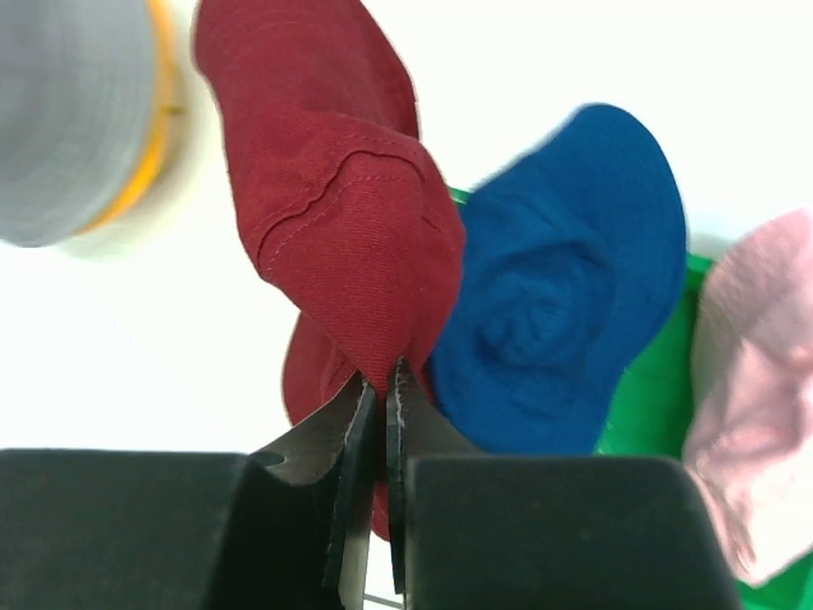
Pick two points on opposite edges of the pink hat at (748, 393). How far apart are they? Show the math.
Real size ≈ 21.6 cm
Opposite edges: (748, 237), (748, 582)
Apparent size = 582 - 237 = 345 px
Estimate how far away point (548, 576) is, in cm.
3.0
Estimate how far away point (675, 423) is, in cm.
41.7
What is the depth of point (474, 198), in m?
0.322
